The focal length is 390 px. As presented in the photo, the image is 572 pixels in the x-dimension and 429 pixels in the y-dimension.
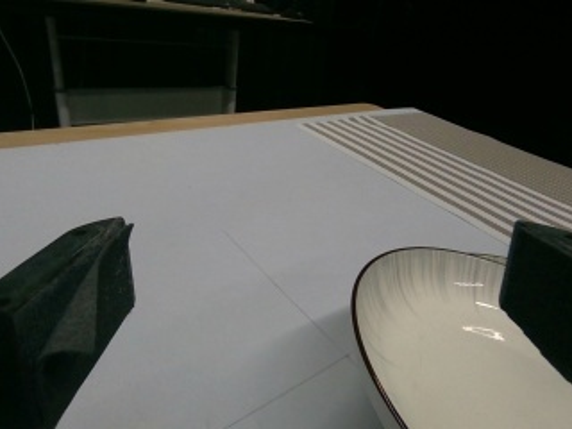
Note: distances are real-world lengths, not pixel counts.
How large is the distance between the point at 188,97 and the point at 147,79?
0.605ft

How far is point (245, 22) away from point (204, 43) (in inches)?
12.61

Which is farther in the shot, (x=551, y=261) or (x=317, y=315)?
(x=317, y=315)

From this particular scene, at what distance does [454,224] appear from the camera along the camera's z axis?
366 mm

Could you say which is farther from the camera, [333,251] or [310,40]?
[310,40]

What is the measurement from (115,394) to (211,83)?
1713 mm

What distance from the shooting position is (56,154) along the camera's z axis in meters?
0.37

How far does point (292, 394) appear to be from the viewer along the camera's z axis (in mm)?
191

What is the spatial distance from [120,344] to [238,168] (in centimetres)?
23.5

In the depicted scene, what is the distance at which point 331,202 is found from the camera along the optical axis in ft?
1.20

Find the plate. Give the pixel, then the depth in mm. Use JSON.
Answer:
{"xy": [453, 356], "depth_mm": 215}

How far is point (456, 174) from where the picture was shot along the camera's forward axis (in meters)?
0.47

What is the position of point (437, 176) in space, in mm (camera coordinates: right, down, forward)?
(176, -45, 455)

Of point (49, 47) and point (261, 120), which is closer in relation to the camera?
point (261, 120)

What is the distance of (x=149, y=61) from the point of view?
1574 millimetres

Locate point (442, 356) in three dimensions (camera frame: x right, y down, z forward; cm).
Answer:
(8.5, 7.8, 21.3)

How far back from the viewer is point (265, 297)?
0.25 metres

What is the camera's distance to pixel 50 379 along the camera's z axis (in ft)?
0.20
